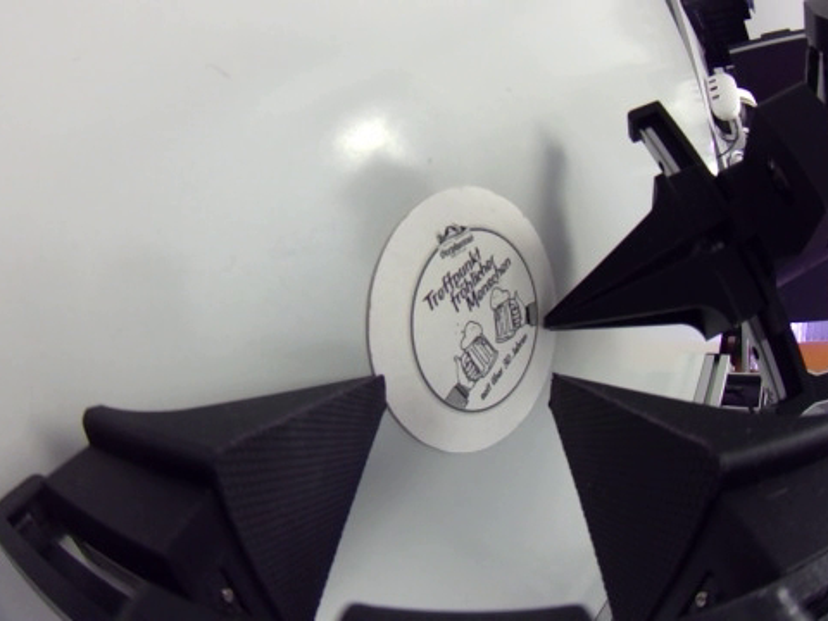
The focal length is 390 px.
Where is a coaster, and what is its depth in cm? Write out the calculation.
Position in the image: (466, 319)
Endpoints: (460, 188), (460, 452)
Apparent span = 452 - 188 = 264 px
Real span ≈ 10.0 cm
Distance from the camera = focal length · real span / apparent span = 390 · 10.0 / 264 = 14.8 cm
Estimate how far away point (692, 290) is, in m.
0.134
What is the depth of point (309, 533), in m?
0.064
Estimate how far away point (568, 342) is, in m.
0.195
